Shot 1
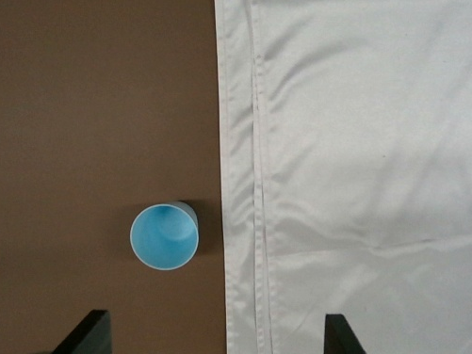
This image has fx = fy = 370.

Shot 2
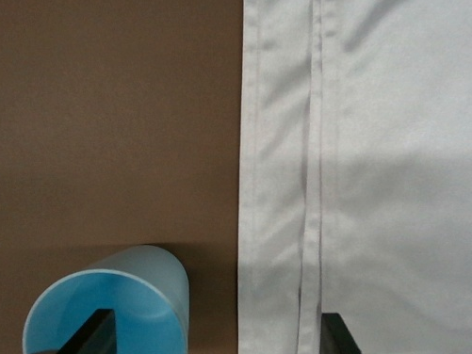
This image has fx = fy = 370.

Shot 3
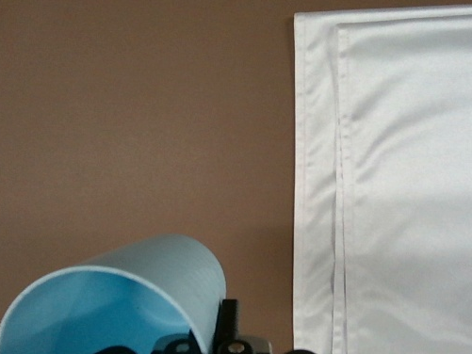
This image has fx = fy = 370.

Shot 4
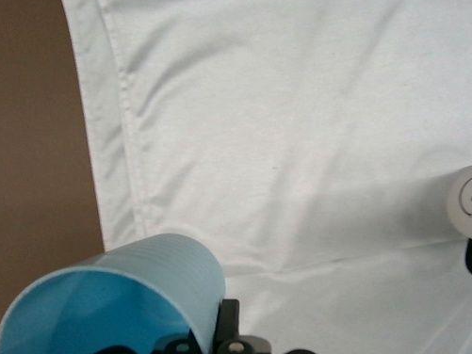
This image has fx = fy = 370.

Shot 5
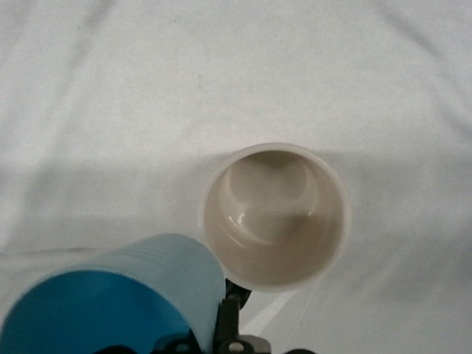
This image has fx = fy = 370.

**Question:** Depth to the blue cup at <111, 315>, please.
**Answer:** 174 mm

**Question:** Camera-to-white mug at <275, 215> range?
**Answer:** 305 mm

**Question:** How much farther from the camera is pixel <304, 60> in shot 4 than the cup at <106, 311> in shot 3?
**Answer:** 235 mm

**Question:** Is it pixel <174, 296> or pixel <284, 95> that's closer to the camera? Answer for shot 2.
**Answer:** Pixel <174, 296>

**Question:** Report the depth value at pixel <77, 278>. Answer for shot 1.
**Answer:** 495 mm

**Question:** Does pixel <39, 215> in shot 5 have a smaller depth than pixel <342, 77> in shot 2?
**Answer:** No

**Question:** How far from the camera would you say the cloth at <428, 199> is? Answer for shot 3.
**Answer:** 382 mm

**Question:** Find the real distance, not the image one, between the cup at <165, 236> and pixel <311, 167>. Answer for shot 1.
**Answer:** 214 mm

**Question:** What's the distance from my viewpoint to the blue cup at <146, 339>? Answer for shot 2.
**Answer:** 231 mm

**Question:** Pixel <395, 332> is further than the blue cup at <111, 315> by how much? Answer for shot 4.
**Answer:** 252 mm

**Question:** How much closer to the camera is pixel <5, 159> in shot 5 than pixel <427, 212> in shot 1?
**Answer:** 169 mm

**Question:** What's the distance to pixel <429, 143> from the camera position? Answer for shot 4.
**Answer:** 407 mm

